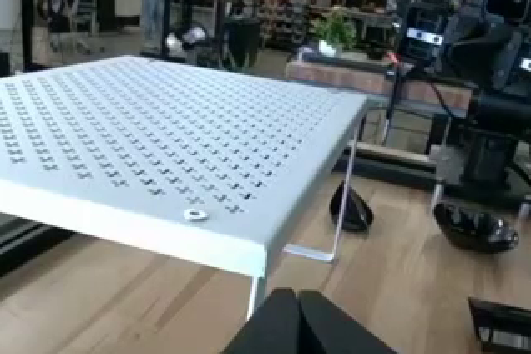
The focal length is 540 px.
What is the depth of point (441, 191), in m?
0.71
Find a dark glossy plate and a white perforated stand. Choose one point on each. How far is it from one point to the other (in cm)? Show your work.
Dark glossy plate: at (478, 231), depth: about 58.5 cm
White perforated stand: at (159, 156), depth: about 25.4 cm
Offset across the image: about 29.0 cm
Depth offset = 58.5 - 25.4 = 33.1 cm
Distance = sqrt(offset across the image^2 + depth offset^2) = sqrt(29.0^2 + 33.1^2) = 44.0 cm
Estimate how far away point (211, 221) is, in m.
0.20
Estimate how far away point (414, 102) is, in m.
1.70
